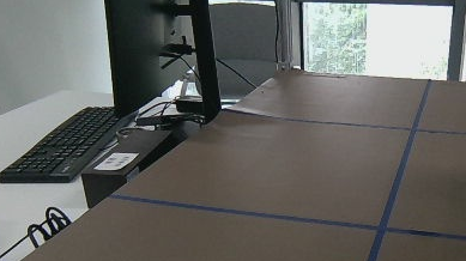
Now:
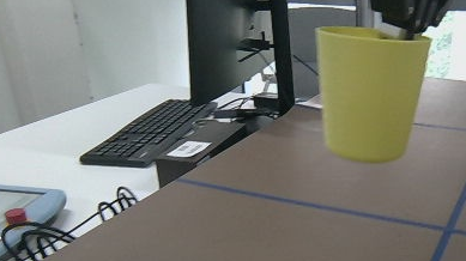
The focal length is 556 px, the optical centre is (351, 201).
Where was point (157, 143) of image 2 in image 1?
[79, 155]
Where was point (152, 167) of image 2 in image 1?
[77, 181]
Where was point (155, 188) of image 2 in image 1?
[84, 205]
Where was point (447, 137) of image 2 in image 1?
[372, 136]
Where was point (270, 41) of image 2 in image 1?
[191, 45]
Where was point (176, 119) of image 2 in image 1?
[97, 128]
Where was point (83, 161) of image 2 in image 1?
[0, 179]
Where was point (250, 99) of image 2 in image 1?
[173, 104]
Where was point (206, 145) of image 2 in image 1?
[134, 156]
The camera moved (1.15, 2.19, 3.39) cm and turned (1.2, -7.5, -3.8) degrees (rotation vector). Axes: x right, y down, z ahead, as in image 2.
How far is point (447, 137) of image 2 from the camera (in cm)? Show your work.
Same point in image 1: (372, 136)
Lens distortion: small
With the camera's turn undone = (372, 136) rotated by (-1.2, 7.5, 3.8) degrees = (449, 151)
Parallax in y = 151 - 137 = 14 px
Pixels from centre = 151 - 201 = -50 px
Depth = (focal length · move down - pixels from centre · move ahead) / parallax = (556 · 2.19 - (-50) · 3.39) / 14 = (1217.64 - (-169.5)) / 14 = 1387.14 / 14 = 99.1 cm
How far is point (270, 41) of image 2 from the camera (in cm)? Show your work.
Same point in image 1: (191, 45)
Lens distortion: small
With the camera's turn undone = (191, 45) rotated by (-1.2, 7.5, 3.8) degrees = (278, 54)
Parallax in y = 54 - 41 = 13 px
Pixels from centre = 54 - 201 = -147 px
Depth = (focal length · move down - pixels from centre · move ahead) / parallax = (556 · 2.19 - (-147) · 3.39) / 13 = (1217.64 - (-498.33)) / 13 = 1715.97 / 13 = 132.0 cm
